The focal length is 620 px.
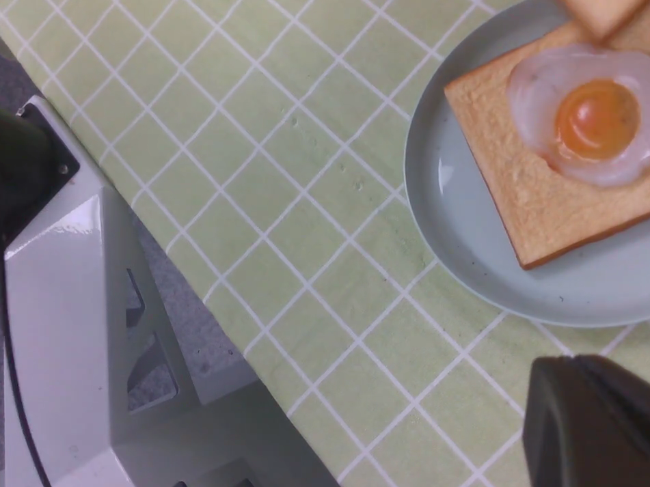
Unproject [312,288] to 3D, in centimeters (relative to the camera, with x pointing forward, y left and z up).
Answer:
(38.8, 0.8, -2.8)

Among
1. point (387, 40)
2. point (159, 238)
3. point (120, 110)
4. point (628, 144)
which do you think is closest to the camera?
point (628, 144)

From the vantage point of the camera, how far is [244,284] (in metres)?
0.408

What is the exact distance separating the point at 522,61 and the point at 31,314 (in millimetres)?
384

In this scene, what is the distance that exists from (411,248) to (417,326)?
46 mm

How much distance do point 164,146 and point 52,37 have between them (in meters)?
0.165

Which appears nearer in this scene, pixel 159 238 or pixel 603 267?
pixel 603 267

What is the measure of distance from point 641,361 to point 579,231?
0.236 feet

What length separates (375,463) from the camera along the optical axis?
352 mm

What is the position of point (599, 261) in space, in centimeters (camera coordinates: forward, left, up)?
(32.8, -14.5, -0.9)

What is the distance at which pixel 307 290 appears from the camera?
39.0cm

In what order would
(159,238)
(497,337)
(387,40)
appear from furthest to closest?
(159,238)
(387,40)
(497,337)

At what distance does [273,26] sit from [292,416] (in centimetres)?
26.8

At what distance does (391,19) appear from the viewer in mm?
408

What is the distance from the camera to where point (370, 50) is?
0.409 m

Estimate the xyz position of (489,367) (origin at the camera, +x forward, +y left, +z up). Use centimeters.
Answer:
(34.0, -9.0, -6.8)

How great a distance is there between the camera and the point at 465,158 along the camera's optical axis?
1.204 ft

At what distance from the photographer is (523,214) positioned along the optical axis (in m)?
0.331

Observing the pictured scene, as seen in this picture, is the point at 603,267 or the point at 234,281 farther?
the point at 234,281

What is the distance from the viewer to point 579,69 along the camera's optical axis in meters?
0.317

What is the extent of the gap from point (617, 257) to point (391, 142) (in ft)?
0.480

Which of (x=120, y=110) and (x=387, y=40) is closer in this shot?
(x=387, y=40)

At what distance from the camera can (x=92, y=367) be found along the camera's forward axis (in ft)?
1.450
